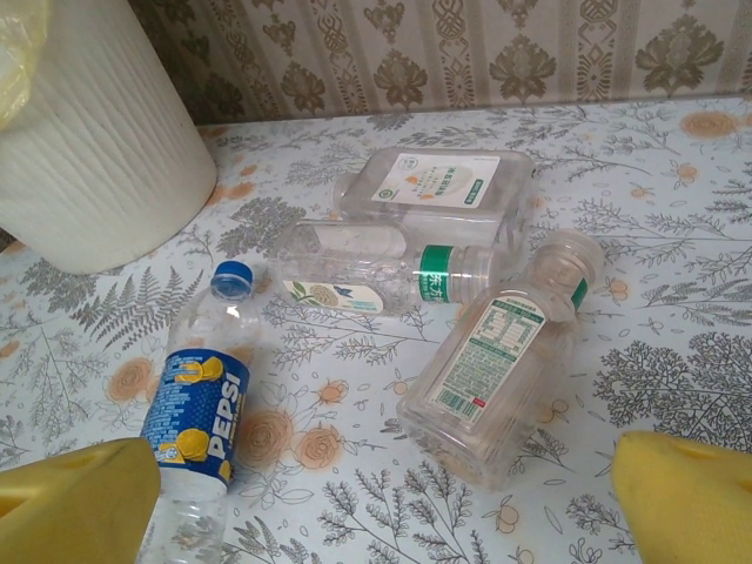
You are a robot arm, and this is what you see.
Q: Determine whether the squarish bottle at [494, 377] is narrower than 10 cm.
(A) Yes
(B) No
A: A
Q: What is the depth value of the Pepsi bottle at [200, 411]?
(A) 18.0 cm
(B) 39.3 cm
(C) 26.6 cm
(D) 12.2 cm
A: C
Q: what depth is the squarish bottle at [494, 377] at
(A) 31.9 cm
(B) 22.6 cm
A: B
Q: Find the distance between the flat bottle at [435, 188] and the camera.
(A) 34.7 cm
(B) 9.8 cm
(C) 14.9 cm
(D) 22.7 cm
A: A
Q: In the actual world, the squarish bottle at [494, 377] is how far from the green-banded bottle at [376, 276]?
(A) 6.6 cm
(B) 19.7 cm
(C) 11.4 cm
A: C
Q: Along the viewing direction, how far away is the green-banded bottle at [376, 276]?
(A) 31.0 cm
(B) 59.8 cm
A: A
